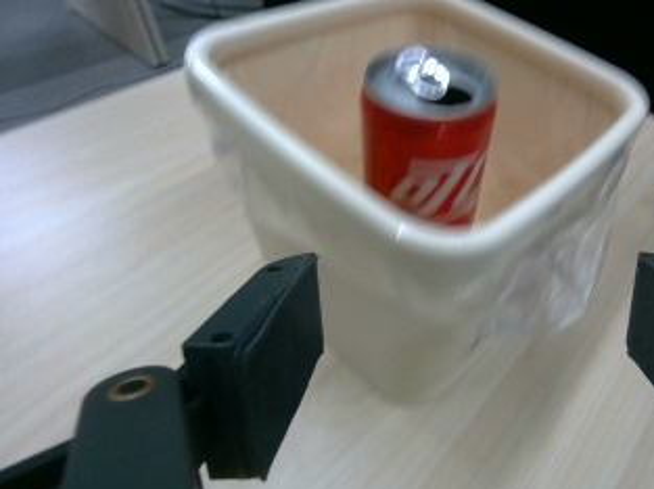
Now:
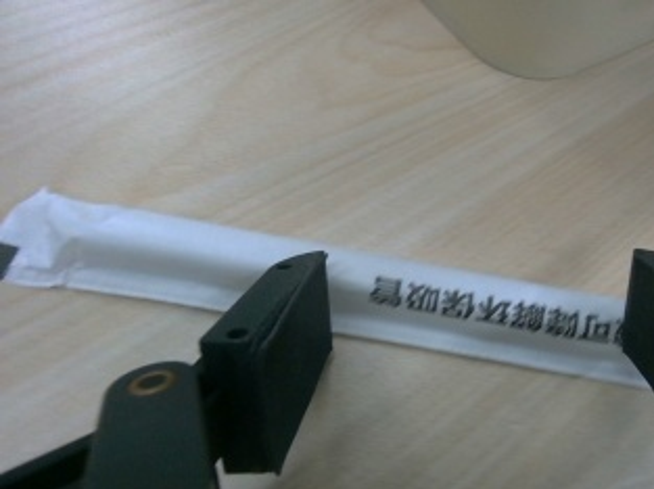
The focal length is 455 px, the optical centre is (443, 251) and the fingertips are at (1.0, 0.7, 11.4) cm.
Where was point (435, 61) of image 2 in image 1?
[359, 409]
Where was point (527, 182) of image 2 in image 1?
[427, 486]
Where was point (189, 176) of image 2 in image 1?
out of view
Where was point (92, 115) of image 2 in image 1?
out of view
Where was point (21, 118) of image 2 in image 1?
out of view
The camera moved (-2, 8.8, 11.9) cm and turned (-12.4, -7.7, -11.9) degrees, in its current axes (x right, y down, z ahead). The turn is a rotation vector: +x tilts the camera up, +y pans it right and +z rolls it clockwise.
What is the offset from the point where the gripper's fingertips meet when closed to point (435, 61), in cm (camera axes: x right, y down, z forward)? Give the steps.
In image 1: (359, 409)
Lens distortion: small
Without the rotation = (359, 409) rotated by (12.4, 7.7, 11.9) degrees = (404, 291)
Disparity in y = 291 - 61 = 230 px
Pixels from centre = 291 - 251 = 40 px
Depth = (focal length · move down - pixels from centre · move ahead) / disparity = (455 · 8.8 - 40 · 11.9) / 230 = (4004 - 476) / 230 = 3528 / 230 = 15.3 cm
Right of the camera = (x - centre x) · depth / focal length = (435 - 443) · 15.3 / 455 = -0.3 cm
Down from the camera = (y - centre y) · depth / focal length = (61 - 251) · 15.3 / 455 = -6.4 cm
Offset = (right, down, depth) - fingertips = (-0.3, -6.4, 15.3) - (1.0, 0.7, 11.4) = (-1.3, -7.1, 3.9) cm
Would closing now pinch that exact spot? no
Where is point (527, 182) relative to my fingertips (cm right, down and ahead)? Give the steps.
In image 1: (427, 486)
Lens distortion: small
Without the rotation = (427, 486) rotated by (12.4, 7.7, 11.9) degrees = (452, 371)
Disparity in y = 371 - 182 = 189 px
Pixels from centre = 371 - 251 = 120 px
Depth = (focal length · move down - pixels from centre · move ahead) / disparity = (455 · 8.8 - 120 · 11.9) / 189 = (4004 - 1428) / 189 = 2576 / 189 = 13.6 cm
Right of the camera = (x - centre x) · depth / focal length = (527 - 443) · 13.6 / 455 = 2.5 cm
Down from the camera = (y - centre y) · depth / focal length = (182 - 251) · 13.6 / 455 = -2.1 cm
Offset = (right, down, depth) - fingertips = (2.5, -2.1, 13.6) - (1.0, 0.7, 11.4) = (1.5, -2.8, 2.2) cm
Would closing now pinch that exact spot? no
